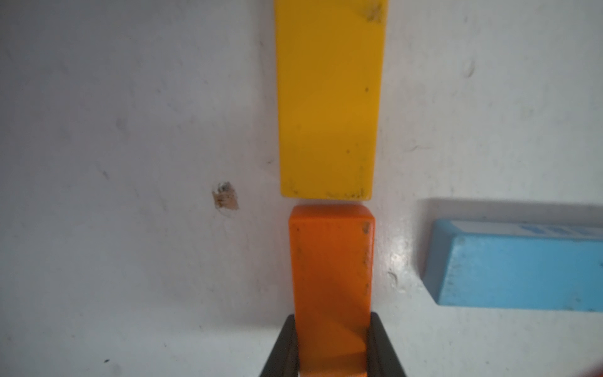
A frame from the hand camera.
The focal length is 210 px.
Quick one: gripper-relative move to the small orange block, all three components? -> Roughly 4 millimetres right, 35 millimetres up and 10 millimetres back.
